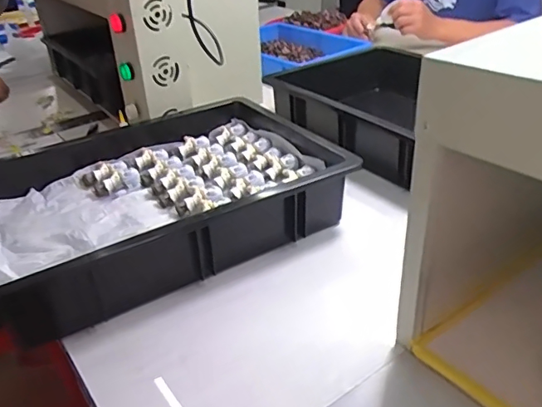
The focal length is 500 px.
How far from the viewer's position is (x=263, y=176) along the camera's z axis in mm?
700

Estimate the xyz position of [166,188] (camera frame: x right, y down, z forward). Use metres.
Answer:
(-0.144, -0.021, 0.689)

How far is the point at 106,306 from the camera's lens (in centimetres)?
51.4

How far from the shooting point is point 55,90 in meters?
1.22

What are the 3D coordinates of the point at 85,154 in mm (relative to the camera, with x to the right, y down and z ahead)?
(-272, -71, 727)

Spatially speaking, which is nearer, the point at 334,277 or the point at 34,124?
the point at 334,277

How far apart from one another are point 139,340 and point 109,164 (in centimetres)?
32.0

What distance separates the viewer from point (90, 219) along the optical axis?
647mm

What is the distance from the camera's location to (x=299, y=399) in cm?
43.7

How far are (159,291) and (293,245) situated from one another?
17.7 cm

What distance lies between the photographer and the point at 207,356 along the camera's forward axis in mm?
481

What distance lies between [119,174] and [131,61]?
0.777ft

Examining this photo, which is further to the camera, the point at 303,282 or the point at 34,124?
the point at 34,124

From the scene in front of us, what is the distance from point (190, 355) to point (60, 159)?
1.247 feet

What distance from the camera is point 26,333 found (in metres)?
0.49

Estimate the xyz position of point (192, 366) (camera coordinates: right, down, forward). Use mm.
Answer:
(-74, 153, 470)

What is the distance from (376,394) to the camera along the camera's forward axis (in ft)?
1.44

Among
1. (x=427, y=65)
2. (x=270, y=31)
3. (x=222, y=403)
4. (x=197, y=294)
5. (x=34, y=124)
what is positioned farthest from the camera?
(x=270, y=31)

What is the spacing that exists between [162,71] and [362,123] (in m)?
0.34

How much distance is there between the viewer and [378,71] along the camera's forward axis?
1.04m

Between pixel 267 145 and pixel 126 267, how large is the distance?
33.1 centimetres

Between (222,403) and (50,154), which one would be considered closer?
(222,403)

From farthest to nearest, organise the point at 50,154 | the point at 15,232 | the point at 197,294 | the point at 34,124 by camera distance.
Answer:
the point at 34,124, the point at 50,154, the point at 15,232, the point at 197,294
